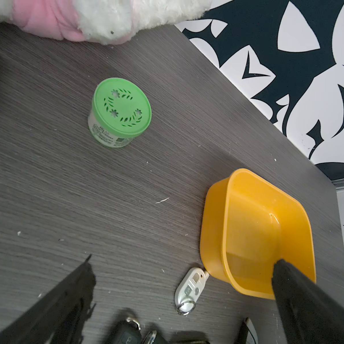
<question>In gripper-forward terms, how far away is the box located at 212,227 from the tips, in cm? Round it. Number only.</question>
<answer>15</answer>
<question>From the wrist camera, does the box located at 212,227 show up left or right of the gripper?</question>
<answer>right</answer>
